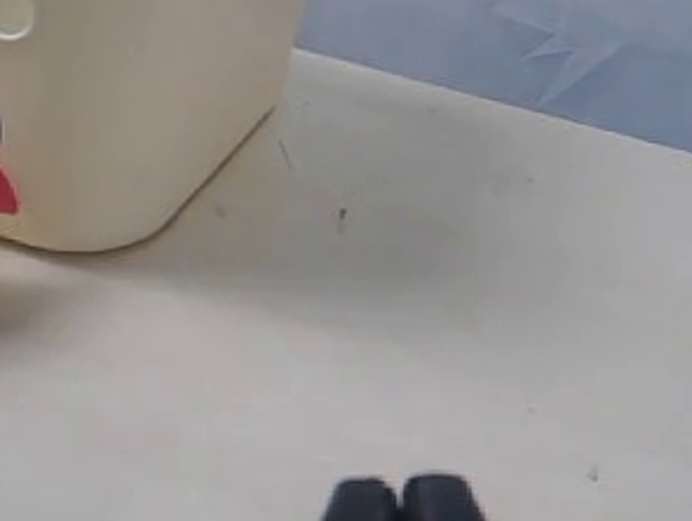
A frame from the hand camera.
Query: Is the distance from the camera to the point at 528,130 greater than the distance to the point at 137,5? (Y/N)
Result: Y
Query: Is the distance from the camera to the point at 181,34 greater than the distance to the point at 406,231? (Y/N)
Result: N
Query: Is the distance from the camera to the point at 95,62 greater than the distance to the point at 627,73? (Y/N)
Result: N
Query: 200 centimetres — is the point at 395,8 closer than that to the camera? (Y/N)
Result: Y
